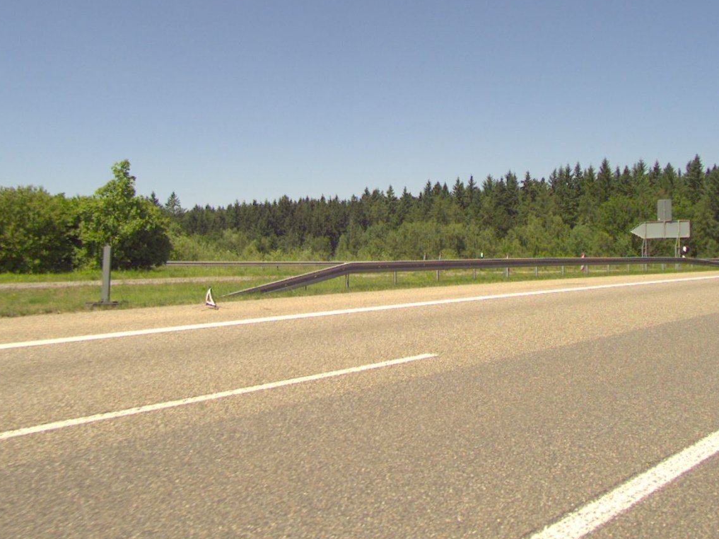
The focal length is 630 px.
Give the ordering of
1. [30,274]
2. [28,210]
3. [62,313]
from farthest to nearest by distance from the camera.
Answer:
[28,210]
[30,274]
[62,313]

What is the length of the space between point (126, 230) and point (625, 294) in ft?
60.0

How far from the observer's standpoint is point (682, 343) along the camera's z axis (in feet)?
29.7

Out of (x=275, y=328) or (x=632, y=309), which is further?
(x=632, y=309)

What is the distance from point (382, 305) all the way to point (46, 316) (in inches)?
256

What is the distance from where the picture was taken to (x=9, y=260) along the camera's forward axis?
2512cm

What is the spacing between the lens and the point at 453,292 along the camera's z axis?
16.5 meters

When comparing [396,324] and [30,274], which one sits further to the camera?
[30,274]

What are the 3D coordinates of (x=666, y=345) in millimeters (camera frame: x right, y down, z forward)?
(4091, 962, 8786)

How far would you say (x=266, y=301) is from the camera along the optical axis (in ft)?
44.9

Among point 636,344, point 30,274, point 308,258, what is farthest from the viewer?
point 308,258

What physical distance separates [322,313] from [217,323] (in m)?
2.19

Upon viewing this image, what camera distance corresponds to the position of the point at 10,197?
24641 mm

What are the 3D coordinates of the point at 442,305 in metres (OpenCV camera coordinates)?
(1.73, 0.72, 13.40)

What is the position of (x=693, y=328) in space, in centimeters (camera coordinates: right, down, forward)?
(525, 88, 1036)

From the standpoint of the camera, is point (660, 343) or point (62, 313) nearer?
point (660, 343)

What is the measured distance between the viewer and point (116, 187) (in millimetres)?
25734

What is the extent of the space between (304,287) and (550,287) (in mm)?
7172

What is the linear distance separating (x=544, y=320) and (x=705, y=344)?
270 centimetres

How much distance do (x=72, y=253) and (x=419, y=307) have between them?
1887 centimetres

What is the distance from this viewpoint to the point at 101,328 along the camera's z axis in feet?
31.5

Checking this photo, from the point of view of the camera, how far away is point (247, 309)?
1228 cm

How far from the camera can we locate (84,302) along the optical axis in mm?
13177
